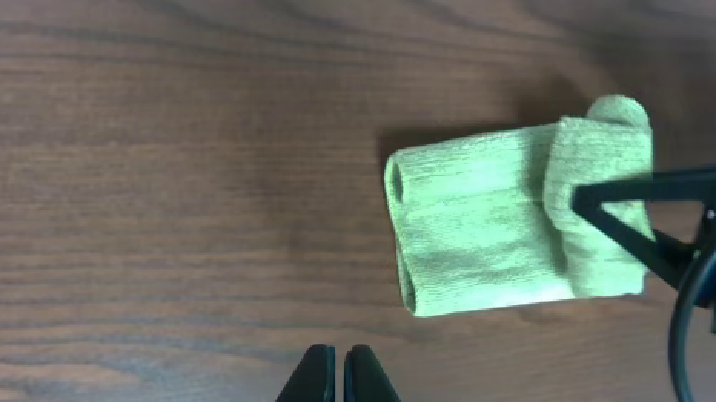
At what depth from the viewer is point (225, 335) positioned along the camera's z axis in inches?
11.53

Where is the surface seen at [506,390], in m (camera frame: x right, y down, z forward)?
(0.094, 0.122, 0.325)

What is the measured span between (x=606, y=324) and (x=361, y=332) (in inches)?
6.81

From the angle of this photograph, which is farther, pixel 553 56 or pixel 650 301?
pixel 553 56

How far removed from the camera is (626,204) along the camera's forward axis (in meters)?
0.27

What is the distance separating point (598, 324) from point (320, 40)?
275 mm

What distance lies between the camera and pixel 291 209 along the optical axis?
0.32 meters

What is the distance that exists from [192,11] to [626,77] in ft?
1.09

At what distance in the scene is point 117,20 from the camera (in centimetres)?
31.7

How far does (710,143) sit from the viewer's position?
405 millimetres

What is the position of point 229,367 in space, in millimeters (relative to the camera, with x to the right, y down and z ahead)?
(-75, 97, 290)

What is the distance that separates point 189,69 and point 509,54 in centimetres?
23.4

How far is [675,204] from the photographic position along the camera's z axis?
0.39 m

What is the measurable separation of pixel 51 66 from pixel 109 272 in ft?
0.45

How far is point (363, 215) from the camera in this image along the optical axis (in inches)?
12.89

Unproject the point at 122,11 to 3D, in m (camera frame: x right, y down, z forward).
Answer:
(-0.156, -0.125, 0.319)

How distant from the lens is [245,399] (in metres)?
0.29

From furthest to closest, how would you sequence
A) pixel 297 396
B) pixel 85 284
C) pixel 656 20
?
pixel 656 20 → pixel 85 284 → pixel 297 396

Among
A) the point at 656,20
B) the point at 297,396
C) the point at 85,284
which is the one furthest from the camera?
the point at 656,20

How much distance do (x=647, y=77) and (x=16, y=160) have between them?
1.501ft

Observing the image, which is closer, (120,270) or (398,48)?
(120,270)

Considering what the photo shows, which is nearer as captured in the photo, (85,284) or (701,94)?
(85,284)

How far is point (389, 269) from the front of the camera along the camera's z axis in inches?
12.75
